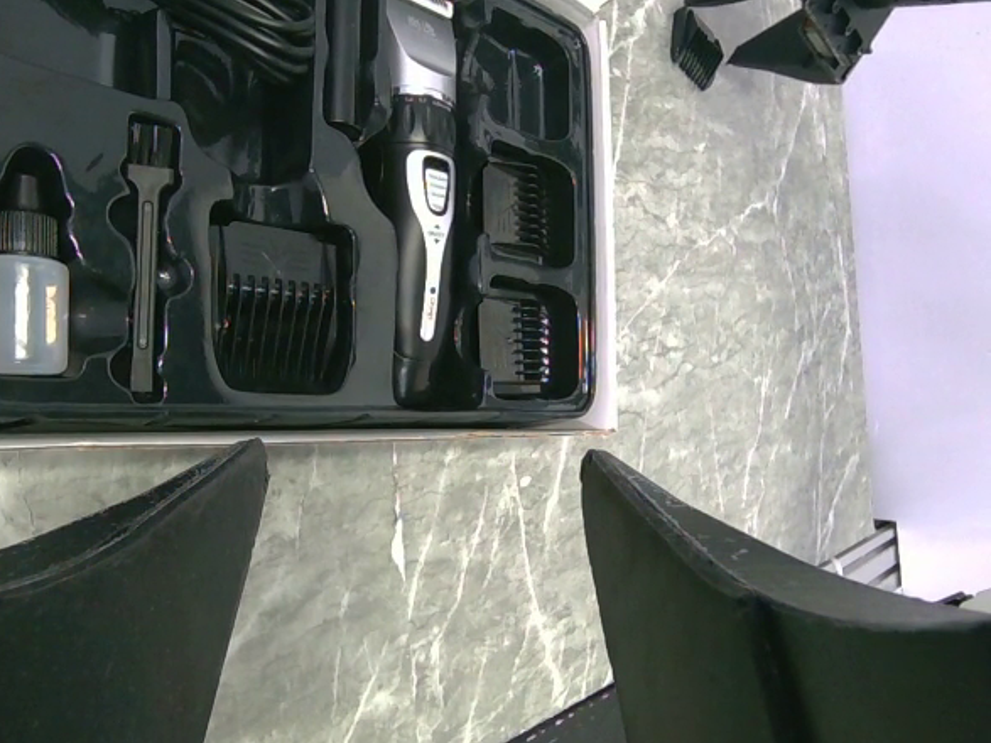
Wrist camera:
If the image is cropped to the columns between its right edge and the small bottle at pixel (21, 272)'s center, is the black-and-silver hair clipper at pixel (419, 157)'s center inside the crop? yes
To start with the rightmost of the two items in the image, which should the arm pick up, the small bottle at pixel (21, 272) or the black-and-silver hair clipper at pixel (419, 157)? the black-and-silver hair clipper
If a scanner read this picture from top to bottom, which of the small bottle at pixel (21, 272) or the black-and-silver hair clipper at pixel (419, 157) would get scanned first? the black-and-silver hair clipper
